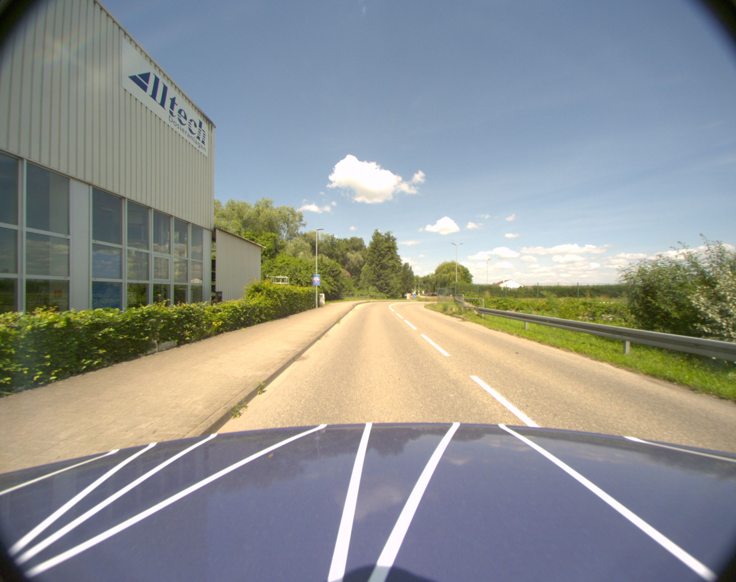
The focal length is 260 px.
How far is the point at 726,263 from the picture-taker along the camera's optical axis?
5531 mm

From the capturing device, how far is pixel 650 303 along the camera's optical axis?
22.1 feet

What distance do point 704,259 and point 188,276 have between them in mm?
15697

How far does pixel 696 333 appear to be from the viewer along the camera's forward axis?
5505 mm

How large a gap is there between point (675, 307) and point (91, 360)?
1227cm

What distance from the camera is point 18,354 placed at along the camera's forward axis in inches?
136

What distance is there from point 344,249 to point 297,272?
133 feet

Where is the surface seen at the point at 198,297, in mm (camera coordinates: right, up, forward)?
(-7695, -155, 11613)

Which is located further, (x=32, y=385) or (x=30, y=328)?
(x=30, y=328)

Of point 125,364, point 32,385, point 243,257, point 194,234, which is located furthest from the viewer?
point 243,257

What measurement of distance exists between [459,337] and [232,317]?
8029 mm

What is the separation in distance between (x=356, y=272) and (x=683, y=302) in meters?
70.7

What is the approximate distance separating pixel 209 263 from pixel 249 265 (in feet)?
12.0

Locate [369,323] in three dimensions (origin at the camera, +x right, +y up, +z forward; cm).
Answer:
(1, -155, 1360)

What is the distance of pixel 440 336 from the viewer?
9.67 metres

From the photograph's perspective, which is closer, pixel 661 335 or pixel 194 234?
pixel 661 335

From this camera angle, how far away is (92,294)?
708 cm

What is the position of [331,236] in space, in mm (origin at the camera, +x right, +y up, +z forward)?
(-10870, 16388, 73307)

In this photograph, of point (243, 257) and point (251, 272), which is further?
point (251, 272)

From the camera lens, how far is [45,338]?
3715 millimetres

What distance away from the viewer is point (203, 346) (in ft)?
22.3

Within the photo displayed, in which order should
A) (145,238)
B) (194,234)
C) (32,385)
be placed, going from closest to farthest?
(32,385) → (145,238) → (194,234)

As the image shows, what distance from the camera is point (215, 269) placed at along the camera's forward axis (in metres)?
15.2
